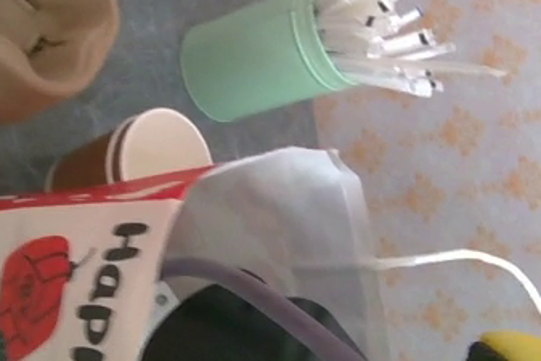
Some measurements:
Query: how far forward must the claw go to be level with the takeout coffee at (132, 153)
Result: 29.8 cm
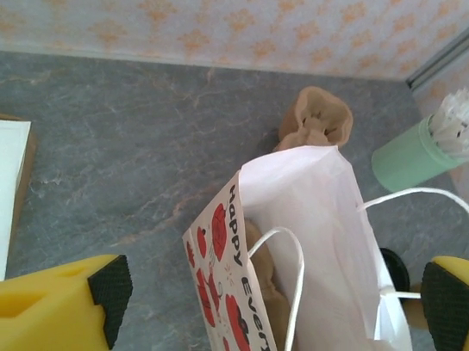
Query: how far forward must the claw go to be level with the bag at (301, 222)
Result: 25.3 cm
